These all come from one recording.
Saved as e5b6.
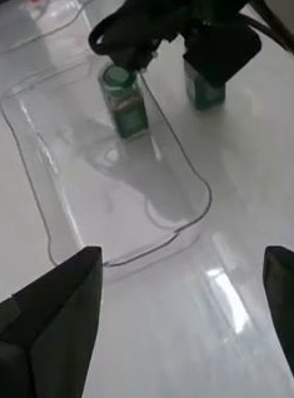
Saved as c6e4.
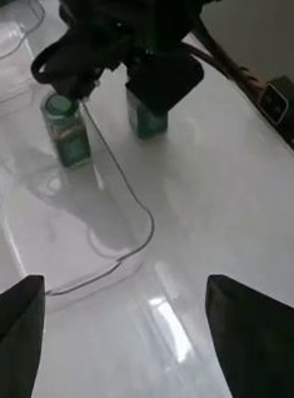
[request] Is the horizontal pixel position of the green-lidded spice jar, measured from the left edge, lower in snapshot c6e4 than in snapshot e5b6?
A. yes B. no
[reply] A.
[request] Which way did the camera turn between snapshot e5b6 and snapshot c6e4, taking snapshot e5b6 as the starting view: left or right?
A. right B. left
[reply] A.
